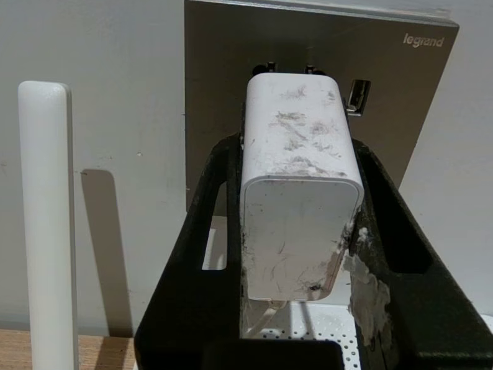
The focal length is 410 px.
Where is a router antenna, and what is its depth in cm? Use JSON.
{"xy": [43, 216], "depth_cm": 12.1}
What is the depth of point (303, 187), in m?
0.102
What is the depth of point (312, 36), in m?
0.132
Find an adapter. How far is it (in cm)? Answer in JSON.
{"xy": [299, 187], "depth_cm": 10.2}
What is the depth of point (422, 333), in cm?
7.2
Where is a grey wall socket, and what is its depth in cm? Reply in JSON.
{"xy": [397, 100], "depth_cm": 14.4}
